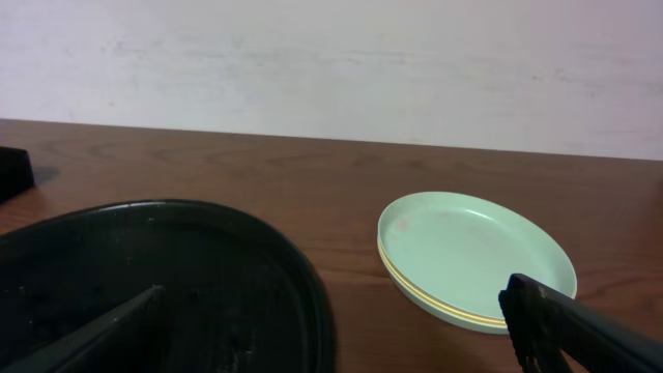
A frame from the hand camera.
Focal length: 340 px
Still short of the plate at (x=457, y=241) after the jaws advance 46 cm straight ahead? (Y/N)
N.
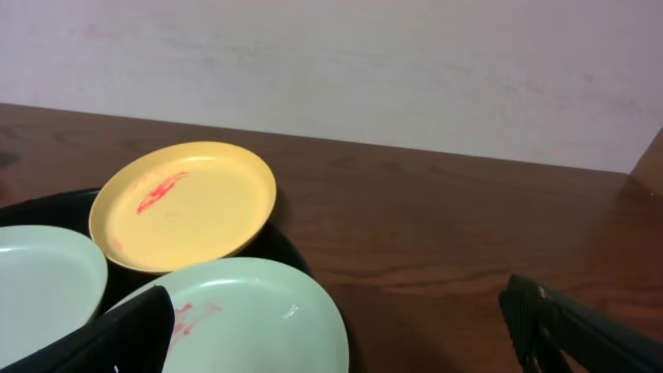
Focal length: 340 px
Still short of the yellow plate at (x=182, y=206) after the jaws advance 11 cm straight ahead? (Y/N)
Y.
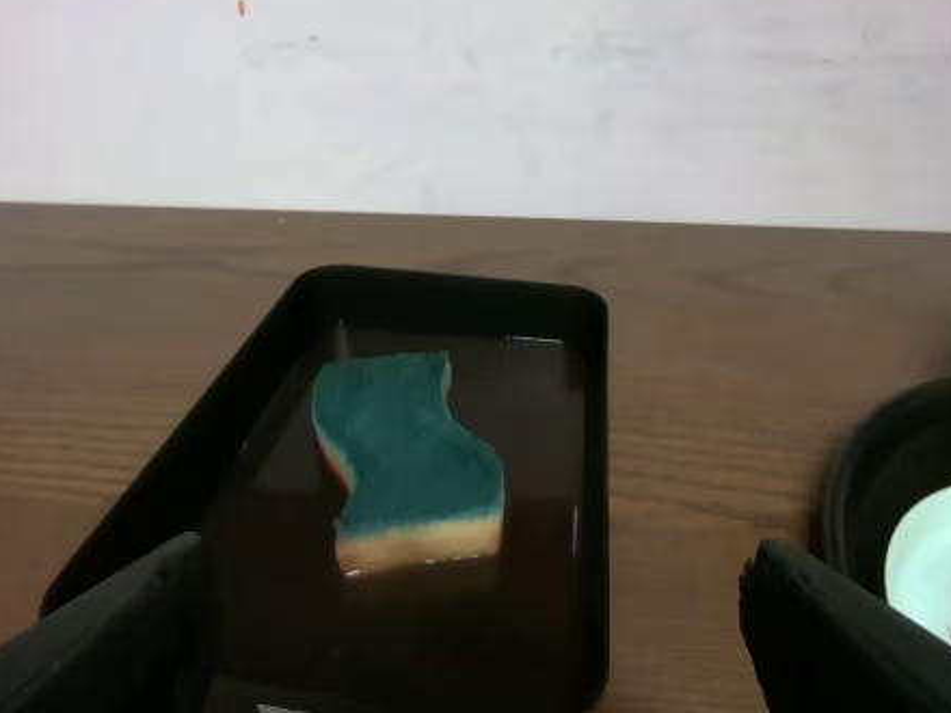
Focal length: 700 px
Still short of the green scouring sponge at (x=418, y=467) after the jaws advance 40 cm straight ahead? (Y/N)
N.
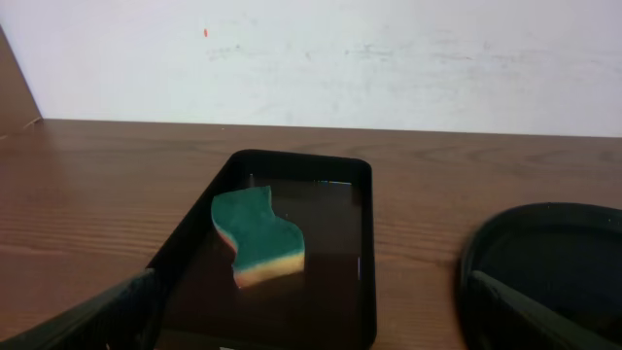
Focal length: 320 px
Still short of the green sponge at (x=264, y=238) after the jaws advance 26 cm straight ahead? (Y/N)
N.
